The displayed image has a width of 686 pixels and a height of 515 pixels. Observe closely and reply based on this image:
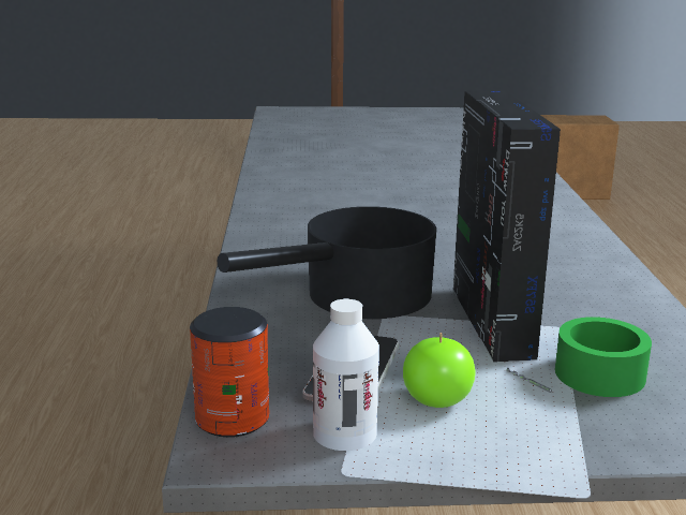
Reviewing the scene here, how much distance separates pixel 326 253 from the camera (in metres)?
1.10

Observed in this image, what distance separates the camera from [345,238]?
1.25 meters

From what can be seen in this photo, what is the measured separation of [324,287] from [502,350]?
0.25m

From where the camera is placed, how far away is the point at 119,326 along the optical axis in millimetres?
2732

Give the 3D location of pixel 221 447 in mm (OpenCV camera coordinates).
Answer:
(-117, 182, 858)

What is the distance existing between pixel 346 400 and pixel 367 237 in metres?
0.46

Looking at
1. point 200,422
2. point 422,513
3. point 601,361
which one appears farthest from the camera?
point 422,513

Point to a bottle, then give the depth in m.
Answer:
(345,380), 0.825 m

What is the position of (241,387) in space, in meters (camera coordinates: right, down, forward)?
(-0.097, 0.124, 0.854)

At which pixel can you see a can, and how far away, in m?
[229,370], 0.844 m

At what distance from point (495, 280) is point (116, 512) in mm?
1224

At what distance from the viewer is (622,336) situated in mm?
1005

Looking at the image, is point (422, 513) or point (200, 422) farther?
point (422, 513)

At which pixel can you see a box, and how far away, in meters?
(504, 221), 0.958 meters

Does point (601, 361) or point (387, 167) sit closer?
point (601, 361)

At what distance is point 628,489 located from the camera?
82.2 cm

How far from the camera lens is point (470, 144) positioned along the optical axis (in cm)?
109.5

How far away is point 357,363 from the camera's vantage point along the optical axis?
82.0 cm

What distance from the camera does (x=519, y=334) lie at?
101.1cm

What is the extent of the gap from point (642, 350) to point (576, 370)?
74 mm
